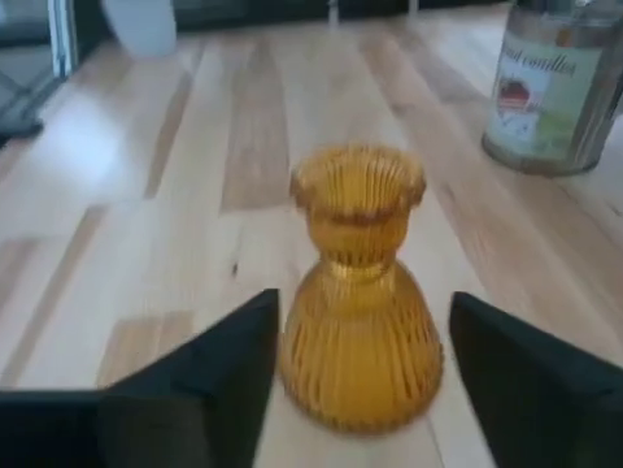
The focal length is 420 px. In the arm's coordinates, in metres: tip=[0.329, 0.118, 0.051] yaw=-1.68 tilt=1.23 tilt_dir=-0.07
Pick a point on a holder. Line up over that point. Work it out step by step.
Holder: pixel (358, 306)
Where the gripper would land: (372, 403)
Gap right in the picture ≈ -0.003 m
Gap up in the picture ≈ 0.015 m
Picture right, in the arm's axes = (cos(yaw), sin(yaw)) = (cos(-1.68), sin(-1.68)) = (-0.109, -0.994)
Picture up, in the arm's axes = (-sin(yaw), cos(yaw)) = (0.994, -0.109)
Move = gap right * picture right + gap up * picture up = -0.003 * (-0.109, -0.994) + 0.015 * (0.994, -0.109) = (0.015, 0.001) m
Goal = tip + move = (0.329, 0.118) + (0.015, 0.001) = (0.344, 0.119) m
Length of the move = sqrt(0.015^2 + 0.001^2) = 0.015 m
Lined up before moving (within 0.02 m)? 0.015 < 0.02, so yes
